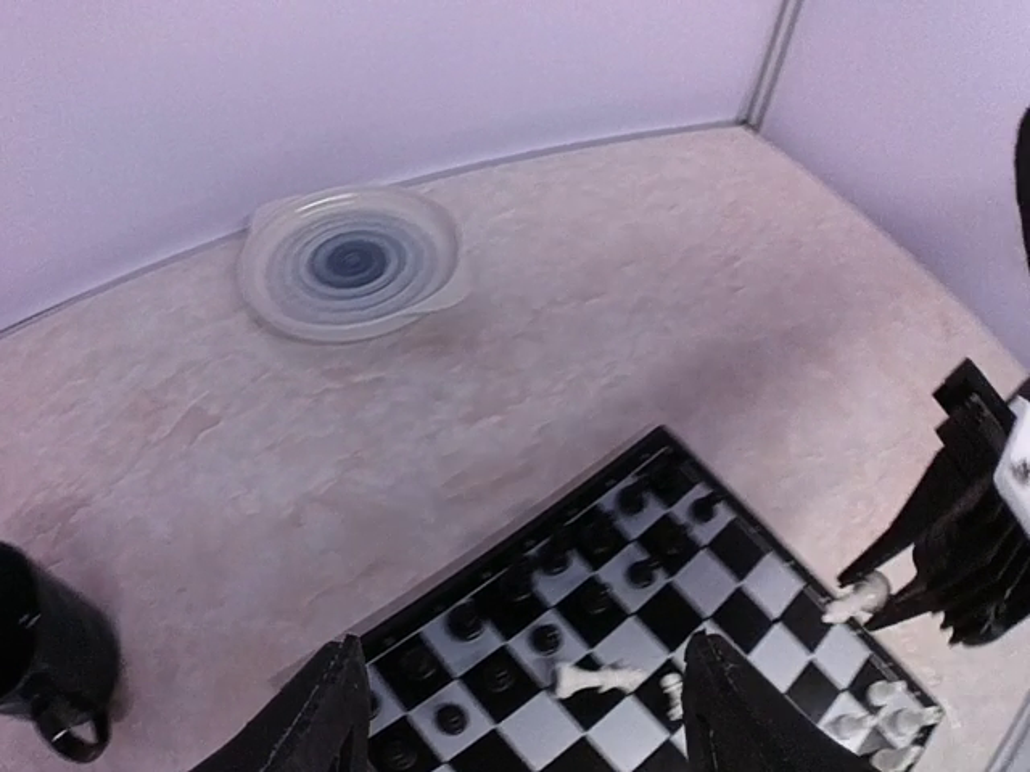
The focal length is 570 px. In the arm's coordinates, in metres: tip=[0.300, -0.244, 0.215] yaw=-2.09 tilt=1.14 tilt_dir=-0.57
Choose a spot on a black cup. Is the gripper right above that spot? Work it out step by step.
Black cup: pixel (58, 644)
Where the gripper would land: (481, 736)
Gap right in the image ≈ -0.206 m
Gap up in the image ≈ 0.007 m
Image right, in the arm's axes = (cos(yaw), sin(yaw)) = (cos(-2.09), sin(-2.09)) = (-0.496, -0.868)
Image up, in the arm's axes = (-sin(yaw), cos(yaw)) = (0.868, -0.496)
Move = gap right × image right + gap up × image up = -0.206 × (-0.496, -0.868) + 0.007 × (0.868, -0.496) = (0.108, 0.175) m
Goal = tip + move = (0.300, -0.244) + (0.108, 0.175) = (0.408, -0.069) m
Distance to move = √(0.108² + 0.175²) = 0.206 m
Lined up (within 0.02 m)? 0.206 ≥ 0.02, so no
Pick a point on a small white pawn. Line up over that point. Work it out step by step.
Small white pawn: pixel (866, 595)
Where the gripper would land: (481, 736)
Gap right in the image ≈ 0.161 m
Gap up in the image ≈ 0.036 m
Image right, in the arm's axes = (cos(yaw), sin(yaw)) = (cos(-2.09), sin(-2.09)) = (-0.496, -0.868)
Image up, in the arm's axes = (-sin(yaw), cos(yaw)) = (0.868, -0.496)
Move = gap right × image right + gap up × image up = 0.161 × (-0.496, -0.868) + 0.036 × (0.868, -0.496) = (-0.049, -0.158) m
Goal = tip + move = (0.300, -0.244) + (-0.049, -0.158) = (0.251, -0.402) m
Distance to move = √((-0.049)² + (-0.158)²) = 0.165 m
Already lined up (within 0.02 m)? 0.165 ≥ 0.02, so no
